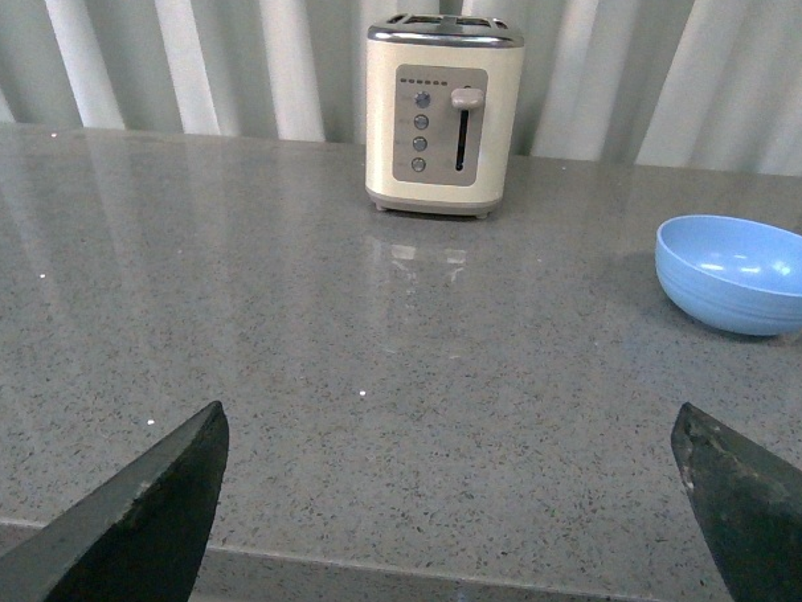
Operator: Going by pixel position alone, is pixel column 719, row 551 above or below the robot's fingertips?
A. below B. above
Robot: A
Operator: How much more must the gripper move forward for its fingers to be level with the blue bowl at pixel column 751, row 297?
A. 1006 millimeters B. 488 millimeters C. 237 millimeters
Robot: C
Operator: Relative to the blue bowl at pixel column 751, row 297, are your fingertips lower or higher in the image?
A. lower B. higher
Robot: A
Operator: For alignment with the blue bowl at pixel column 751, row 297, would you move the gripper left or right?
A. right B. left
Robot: A
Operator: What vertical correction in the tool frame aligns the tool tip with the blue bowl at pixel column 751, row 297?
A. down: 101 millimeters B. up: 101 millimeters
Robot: A
